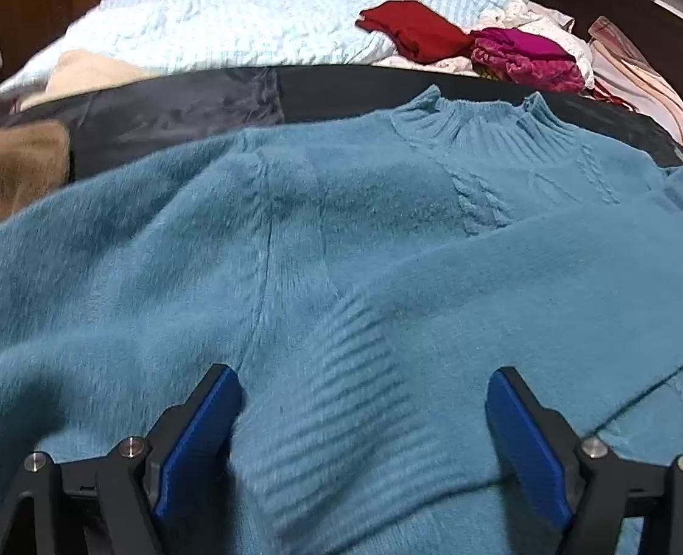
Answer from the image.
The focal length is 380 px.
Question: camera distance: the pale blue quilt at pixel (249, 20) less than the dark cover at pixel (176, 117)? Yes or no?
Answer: No.

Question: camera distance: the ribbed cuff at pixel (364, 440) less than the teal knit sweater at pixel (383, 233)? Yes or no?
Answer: Yes.

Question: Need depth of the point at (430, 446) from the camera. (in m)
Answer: Its depth is about 0.108 m.

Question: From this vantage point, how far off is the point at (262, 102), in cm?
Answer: The depth is 24.8 cm.

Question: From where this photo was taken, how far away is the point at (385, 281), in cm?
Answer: Close to 14.0 cm.

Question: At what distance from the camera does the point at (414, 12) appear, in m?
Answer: Approximately 0.847 m.

